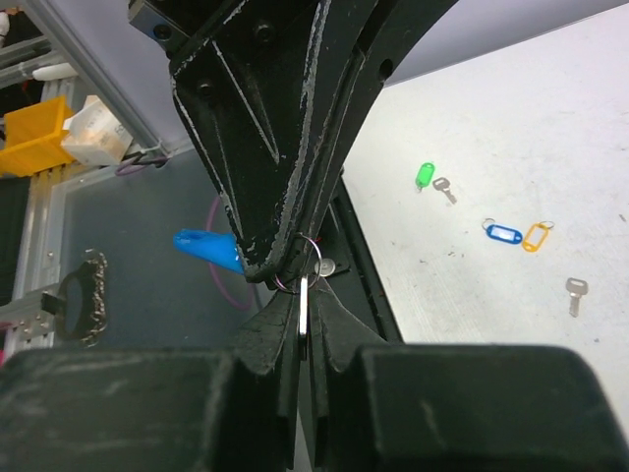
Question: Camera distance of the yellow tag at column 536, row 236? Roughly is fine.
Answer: 54 centimeters.

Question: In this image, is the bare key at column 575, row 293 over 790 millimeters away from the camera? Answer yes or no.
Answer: No.

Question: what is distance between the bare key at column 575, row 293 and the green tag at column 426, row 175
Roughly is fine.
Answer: 27 centimeters.

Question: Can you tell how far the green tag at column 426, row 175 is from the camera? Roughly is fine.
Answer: 63 centimeters.

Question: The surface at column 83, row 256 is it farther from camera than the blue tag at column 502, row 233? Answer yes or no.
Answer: Yes.

